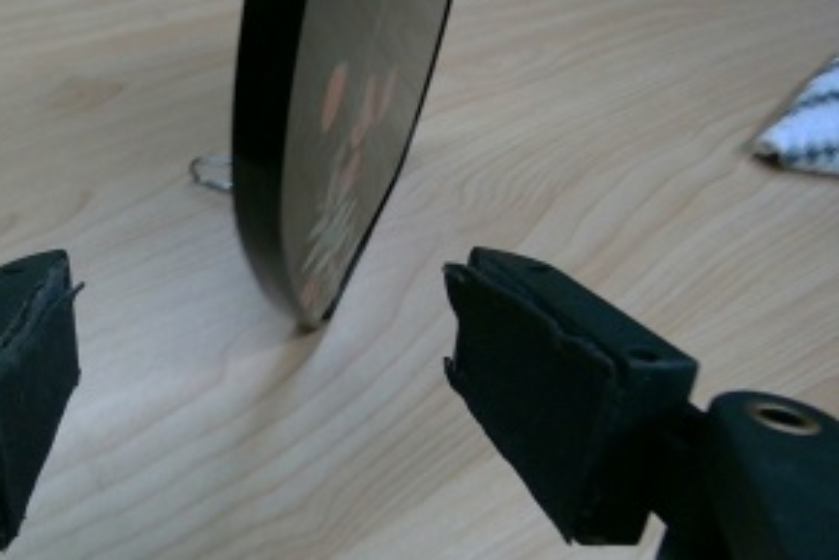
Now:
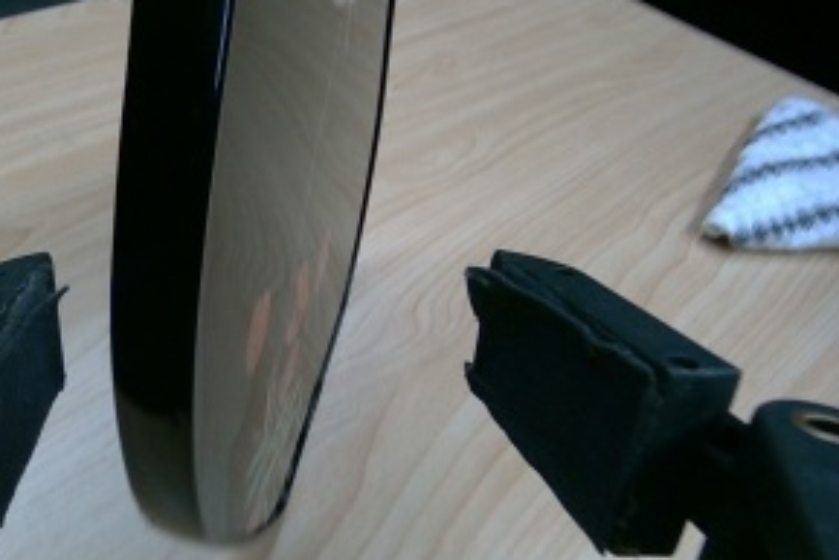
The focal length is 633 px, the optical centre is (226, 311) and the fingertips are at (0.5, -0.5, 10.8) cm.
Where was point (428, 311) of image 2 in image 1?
[474, 189]
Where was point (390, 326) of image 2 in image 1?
[438, 197]
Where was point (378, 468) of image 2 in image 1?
[413, 304]
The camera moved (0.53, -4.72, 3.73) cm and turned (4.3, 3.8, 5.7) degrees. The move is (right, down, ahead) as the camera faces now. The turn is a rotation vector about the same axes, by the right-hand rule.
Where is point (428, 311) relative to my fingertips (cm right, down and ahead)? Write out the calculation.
Match in image 1: (474, 189)
Lens distortion: small
Without the rotation = (474, 189) rotated by (-4.3, -3.8, -5.7) degrees = (414, 219)
Parallax in y = 219 - 311 = -92 px
Pixels from centre = 219 - 311 = -92 px
Depth = (focal length * move down - pixels from centre * move ahead) / parallax = (633 * (-4.72) - (-92) * 3.73) / (-92) = (-2987.76 - (-343.16)) / (-92) = -2644.6 / (-92) = 28.7 cm
Right of the camera = (x - centre x) * depth / focal length = (428 - 226) * 28.7 / 633 = 9.2 cm
Down from the camera = (y - centre y) * depth / focal length = (311 - 311) * 28.7 / 633 = 0.0 cm
Offset = (right, down, depth) - fingertips = (9.2, 0.0, 28.7) - (0.5, -0.5, 10.8) = (8.7, 0.5, 17.9) cm
Between the fingers? no
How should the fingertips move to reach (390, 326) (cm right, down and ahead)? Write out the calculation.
Match in image 1: (438, 197)
Lens distortion: small
Without the rotation = (438, 197) rotated by (-4.3, -3.8, -5.7) degrees = (381, 229)
Parallax in y = 229 - 326 = -97 px
Pixels from centre = 229 - 311 = -82 px
Depth = (focal length * move down - pixels from centre * move ahead) / parallax = (633 * (-4.72) - (-82) * 3.73) / (-97) = (-2987.76 - (-305.86)) / (-97) = -2681.9 / (-97) = 27.6 cm
Right of the camera = (x - centre x) * depth / focal length = (390 - 226) * 27.6 / 633 = 7.2 cm
Down from the camera = (y - centre y) * depth / focal length = (326 - 311) * 27.6 / 633 = 0.7 cm
Offset = (right, down, depth) - fingertips = (7.2, 0.7, 27.6) - (0.5, -0.5, 10.8) = (6.7, 1.2, 16.8) cm
Between the fingers? no
